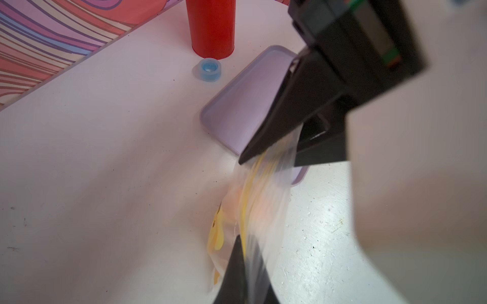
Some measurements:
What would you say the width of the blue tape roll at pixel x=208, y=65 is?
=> Approximately 4.9 centimetres.
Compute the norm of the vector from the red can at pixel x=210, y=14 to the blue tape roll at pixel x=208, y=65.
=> Around 9.0 centimetres, point to point.
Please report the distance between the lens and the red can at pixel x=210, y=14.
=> 34.5 centimetres or so.
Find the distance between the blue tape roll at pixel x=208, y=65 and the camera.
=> The camera is 38.7 centimetres from the blue tape roll at pixel x=208, y=65.
